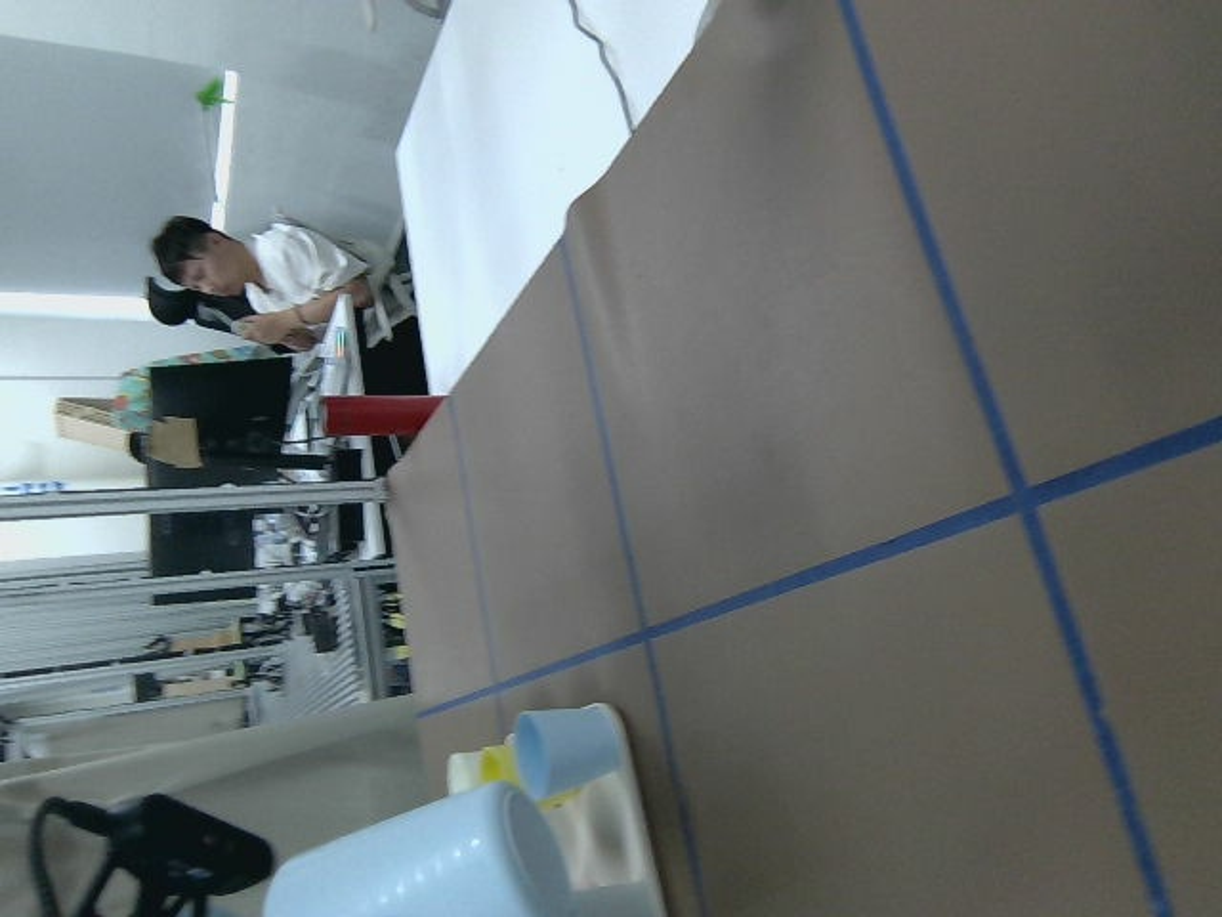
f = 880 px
1. What's the depth of the cup at (569,746) in this frame? Tell me briefly.
The cup at (569,746) has a depth from the camera of 0.761 m.
2. With the gripper opened to 0.2 m, will the cup at (569,746) fit between the fingers?
yes
